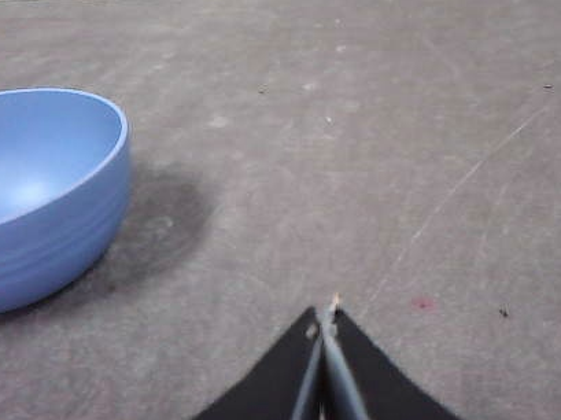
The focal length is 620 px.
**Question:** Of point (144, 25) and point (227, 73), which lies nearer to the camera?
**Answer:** point (227, 73)

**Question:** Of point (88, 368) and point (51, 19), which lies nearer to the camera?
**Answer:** point (88, 368)

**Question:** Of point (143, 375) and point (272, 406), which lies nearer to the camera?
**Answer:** point (272, 406)

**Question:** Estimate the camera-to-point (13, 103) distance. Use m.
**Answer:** 0.370 metres

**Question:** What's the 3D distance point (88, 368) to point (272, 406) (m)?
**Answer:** 0.219 metres

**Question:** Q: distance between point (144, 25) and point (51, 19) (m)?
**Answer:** 0.124 metres

